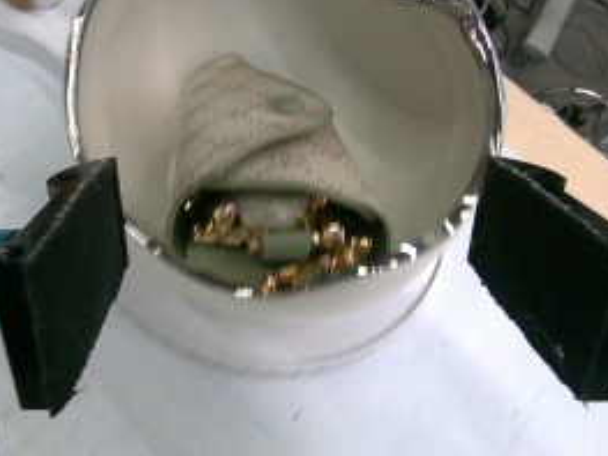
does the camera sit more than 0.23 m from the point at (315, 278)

no

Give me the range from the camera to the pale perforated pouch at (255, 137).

0.140 m

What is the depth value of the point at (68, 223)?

0.078 m

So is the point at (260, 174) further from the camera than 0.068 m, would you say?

yes

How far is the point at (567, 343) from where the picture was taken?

0.088 m

